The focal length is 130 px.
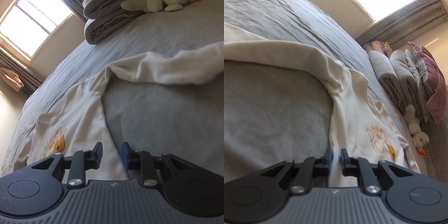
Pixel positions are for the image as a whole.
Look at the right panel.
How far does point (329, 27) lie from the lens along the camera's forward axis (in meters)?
0.642

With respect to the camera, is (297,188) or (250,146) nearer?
(297,188)

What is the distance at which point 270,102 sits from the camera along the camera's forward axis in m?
0.123

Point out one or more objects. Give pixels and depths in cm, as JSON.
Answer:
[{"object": "white plush toy", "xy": [416, 129], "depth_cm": 73.7}, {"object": "cream long-sleeved shirt", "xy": [359, 124], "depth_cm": 24.4}, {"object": "pink pillow", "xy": [435, 86], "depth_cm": 60.6}, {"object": "grey bed", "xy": [259, 112], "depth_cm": 10.8}]

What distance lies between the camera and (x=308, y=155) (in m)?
0.127

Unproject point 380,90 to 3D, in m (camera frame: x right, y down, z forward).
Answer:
(0.245, -0.119, 0.668)

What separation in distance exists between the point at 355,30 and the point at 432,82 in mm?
1903

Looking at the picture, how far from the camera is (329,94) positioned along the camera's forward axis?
0.225m

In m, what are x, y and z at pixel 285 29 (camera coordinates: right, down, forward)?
(-0.115, -0.195, 0.238)

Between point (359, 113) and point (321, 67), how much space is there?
12.4 centimetres

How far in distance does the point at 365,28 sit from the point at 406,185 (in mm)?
2434

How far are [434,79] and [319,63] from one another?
0.767 meters

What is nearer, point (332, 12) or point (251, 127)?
point (251, 127)

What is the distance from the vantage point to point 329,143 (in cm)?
16.3

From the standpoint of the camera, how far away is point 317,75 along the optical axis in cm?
20.1

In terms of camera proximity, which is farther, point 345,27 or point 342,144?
point 345,27

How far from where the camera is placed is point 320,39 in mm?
365

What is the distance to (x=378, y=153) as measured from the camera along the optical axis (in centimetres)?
24.9
